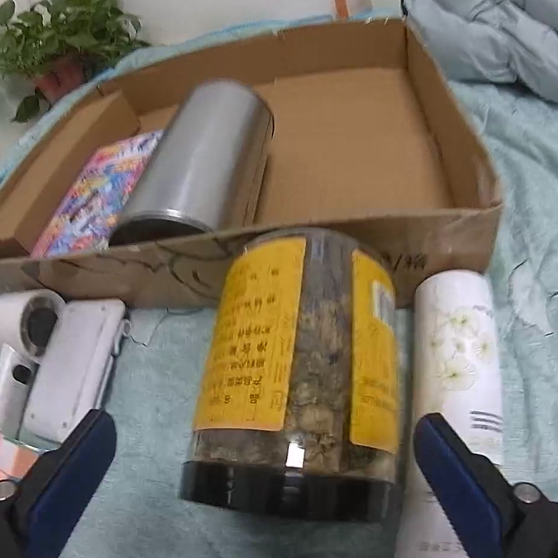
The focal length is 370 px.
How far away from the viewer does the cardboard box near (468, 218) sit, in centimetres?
Estimated at 12.7 centimetres.
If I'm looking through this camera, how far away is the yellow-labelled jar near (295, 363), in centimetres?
Maybe 11.2 centimetres.
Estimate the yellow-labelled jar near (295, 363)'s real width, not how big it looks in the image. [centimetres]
Maybe 7.1 centimetres.
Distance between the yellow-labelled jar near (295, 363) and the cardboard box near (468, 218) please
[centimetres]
That's roughly 9.0 centimetres.
